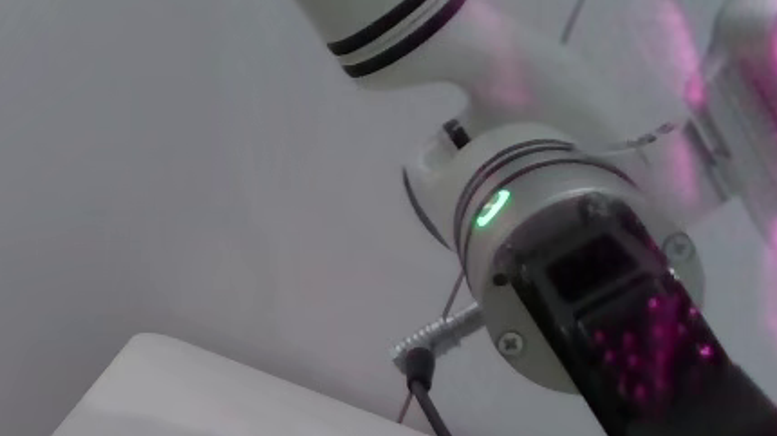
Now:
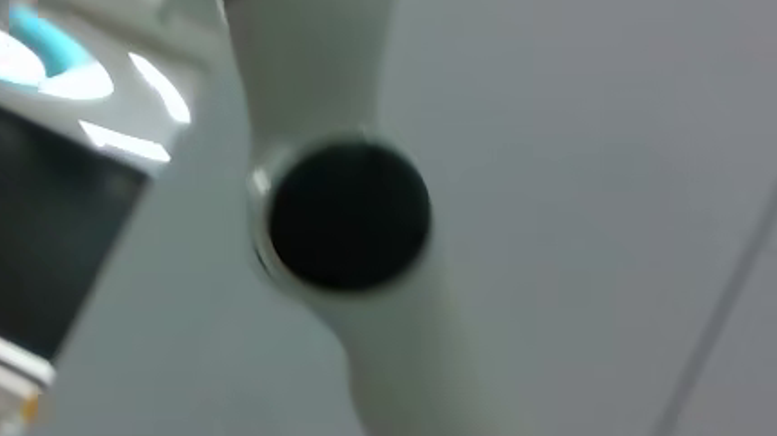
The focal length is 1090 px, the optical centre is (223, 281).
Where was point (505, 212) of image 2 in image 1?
out of view
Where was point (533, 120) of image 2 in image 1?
out of view
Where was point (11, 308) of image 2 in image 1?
out of view
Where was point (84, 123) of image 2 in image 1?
out of view
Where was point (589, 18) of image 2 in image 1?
out of view
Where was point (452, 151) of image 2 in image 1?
out of view
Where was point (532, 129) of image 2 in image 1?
out of view
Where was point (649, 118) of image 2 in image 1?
out of view
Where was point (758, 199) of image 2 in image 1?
out of view
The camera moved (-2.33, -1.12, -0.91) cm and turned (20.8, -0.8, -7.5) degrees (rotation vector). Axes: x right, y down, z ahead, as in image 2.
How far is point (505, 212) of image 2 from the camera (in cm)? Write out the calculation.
In image 1: out of view, so can't triangulate
Depth ~ 74.6 cm
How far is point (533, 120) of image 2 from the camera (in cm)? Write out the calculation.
In image 1: out of view, so can't triangulate
Depth ~ 75.2 cm
